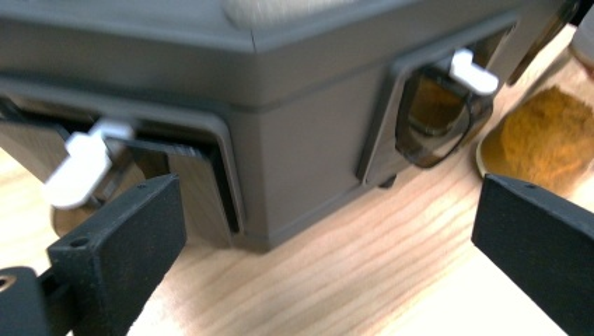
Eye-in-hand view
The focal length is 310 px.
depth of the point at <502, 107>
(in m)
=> ~0.20 metres.
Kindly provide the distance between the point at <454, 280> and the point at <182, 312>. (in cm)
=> ~12 centimetres.
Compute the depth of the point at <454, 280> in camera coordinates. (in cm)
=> ~13 centimetres.
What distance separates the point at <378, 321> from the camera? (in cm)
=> ~12 centimetres.
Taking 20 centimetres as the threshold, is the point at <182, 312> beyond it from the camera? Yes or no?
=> No.
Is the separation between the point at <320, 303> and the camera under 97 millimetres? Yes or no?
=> No.
